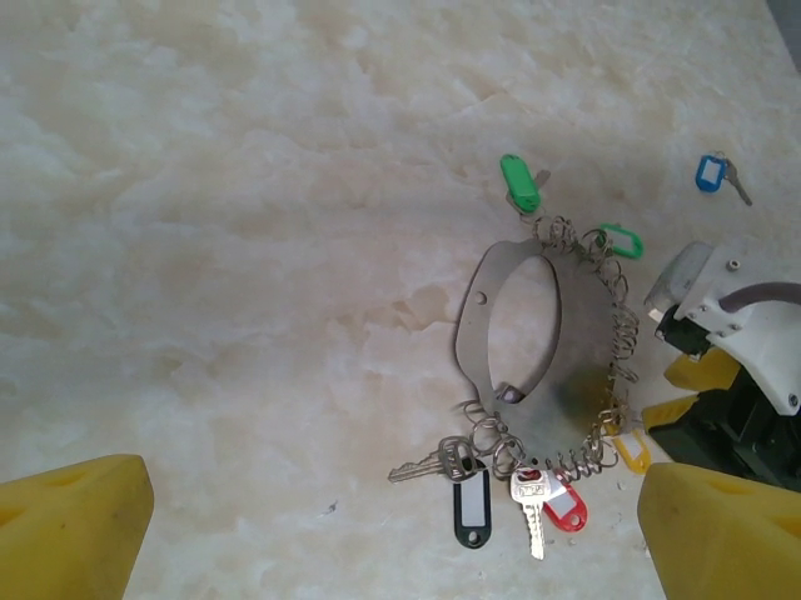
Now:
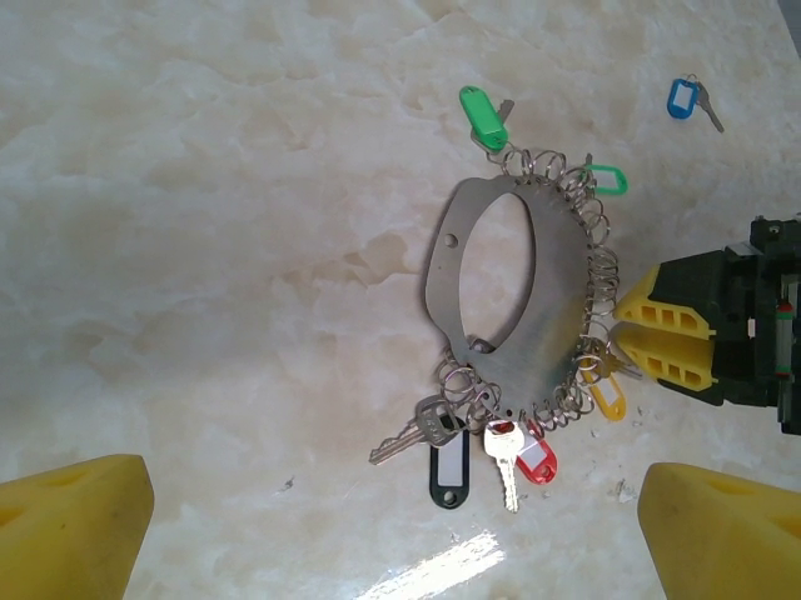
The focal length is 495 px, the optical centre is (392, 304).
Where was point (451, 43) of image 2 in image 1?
[494, 119]
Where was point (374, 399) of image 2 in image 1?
[413, 435]
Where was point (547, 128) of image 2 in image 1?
[580, 196]
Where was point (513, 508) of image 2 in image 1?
[539, 554]
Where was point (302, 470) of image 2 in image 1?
[344, 496]
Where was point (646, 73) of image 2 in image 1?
[675, 149]
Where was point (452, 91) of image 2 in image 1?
[494, 161]
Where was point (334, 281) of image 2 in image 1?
[382, 326]
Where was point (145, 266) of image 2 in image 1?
[222, 303]
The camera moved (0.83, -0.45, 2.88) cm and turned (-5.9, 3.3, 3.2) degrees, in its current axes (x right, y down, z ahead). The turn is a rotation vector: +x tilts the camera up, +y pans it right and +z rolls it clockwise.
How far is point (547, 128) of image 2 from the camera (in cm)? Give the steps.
Match in image 1: (580, 196)
Lens distortion: small
Corrected for the turn = (580, 196) rotated by (5.9, -3.3, -3.2) degrees = (545, 134)
Disparity in y = 134 − 128 = 6 px, too small to triangulate
Depth ≈ 35.9 cm
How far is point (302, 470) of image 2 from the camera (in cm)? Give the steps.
Match in image 1: (344, 496)
Lens distortion: small
Corrected for the turn = (344, 496) rotated by (5.9, -3.3, -3.2) degrees = (326, 444)
Disparity in y = 444 − 470 = -26 px
Pixels from centre = 444 − 304 = 140 px
Depth = (focal length × move down − pixels from centre × move ahead) / disparity = (495 × (-0.45) − 140 × 2.88) / (-26) = (-222.75 − 403.2) / (-26) = -625.95 / (-26) = 24.1 cm
